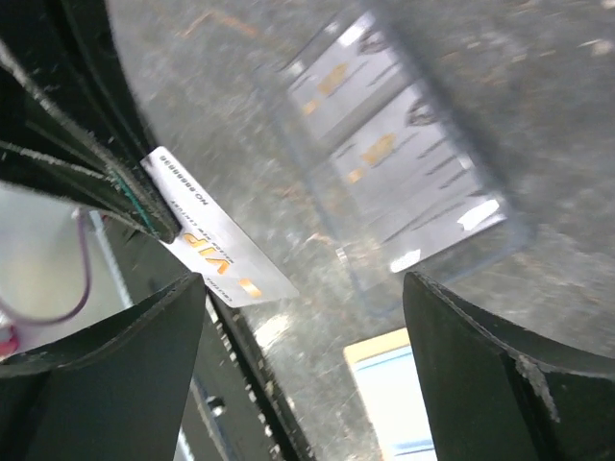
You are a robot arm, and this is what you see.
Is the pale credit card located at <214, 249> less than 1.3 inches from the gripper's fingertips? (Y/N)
N
